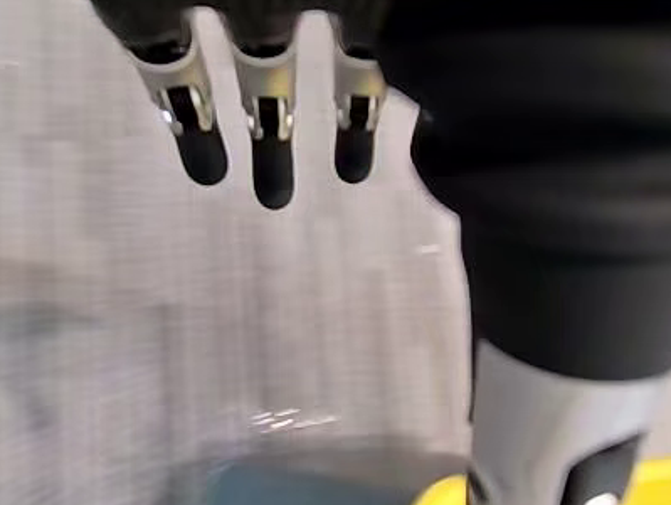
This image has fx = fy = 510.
is the spot at [111, 295] nearer to camera compared to the spot at [352, 310]
True or false?
True
is the spot at [96, 453] nearer to camera compared to the spot at [288, 404]
True or false?
True
How much distance separates the camera from the spot at [71, 140]? A rough figure will do. Write numbers in words.
Fifty-five centimetres
Can you measure the spot at [71, 140] to the spot at [52, 69]? A rough figure will do. Write numbers in words.
Eight centimetres
How far off is the spot at [197, 367] from whoever took this picture? A rough figure will do. Write numbers in words.
Fifty-five centimetres
what is distance of the spot at [52, 69] to the camera
A rough figure will do. Write numbers in words.
Fifty-five centimetres
